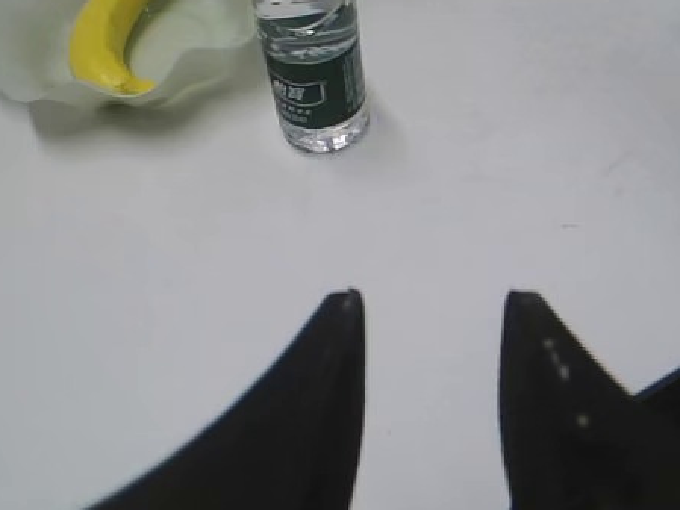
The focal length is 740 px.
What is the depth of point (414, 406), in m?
0.37
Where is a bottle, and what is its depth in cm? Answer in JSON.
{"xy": [305, 9], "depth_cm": 40.4}
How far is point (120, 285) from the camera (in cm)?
42.0
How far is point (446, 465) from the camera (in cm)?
34.9
